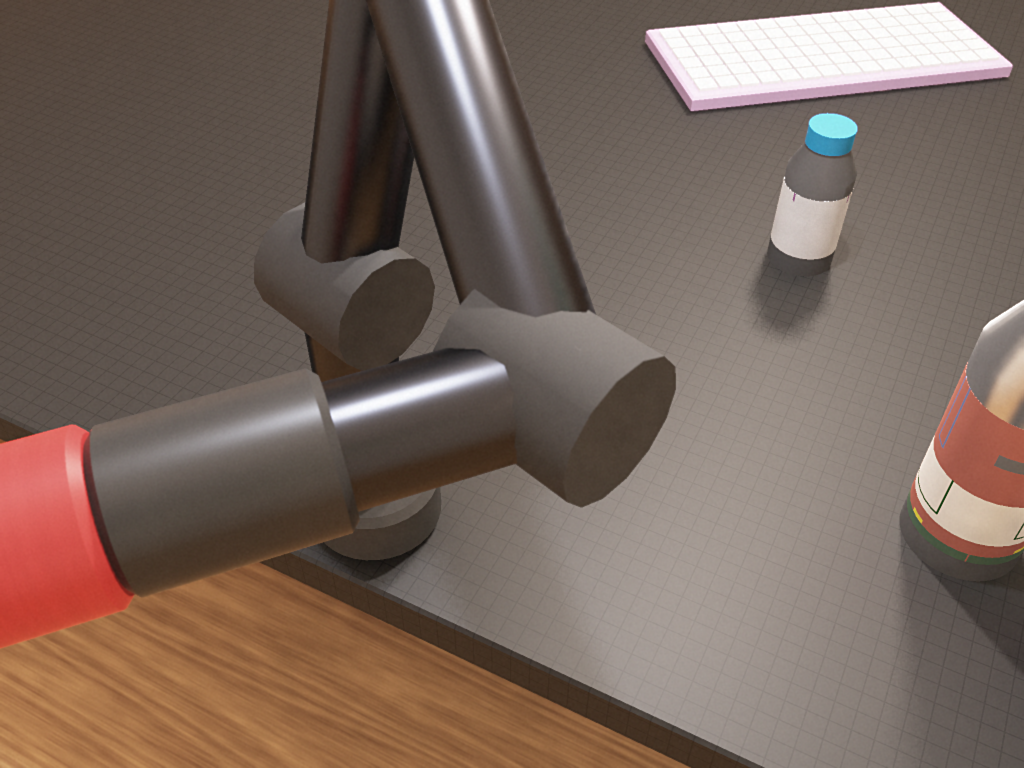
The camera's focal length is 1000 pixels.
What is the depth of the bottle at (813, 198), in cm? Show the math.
Actual span: about 11.1 cm
Opposite edges: (792, 274), (837, 115)
Span in the image = sqrt((837 - 792)^2 + (274 - 115)^2) = 165 px
Depth = focal length * actual span / span in the image = 1000 * 11.1 / 165 = 67.3 cm
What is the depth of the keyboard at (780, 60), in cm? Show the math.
Actual span: about 30.1 cm
Opposite edges: (665, 71), (984, 41)
Span in the image = sqrt((984 - 665)^2 + (71 - 41)^2) = 320 px
Depth = focal length * actual span / span in the image = 1000 * 30.1 / 320 = 94.1 cm
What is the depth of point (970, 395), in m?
0.465
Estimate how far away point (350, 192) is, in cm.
39.6
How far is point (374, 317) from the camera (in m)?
0.420
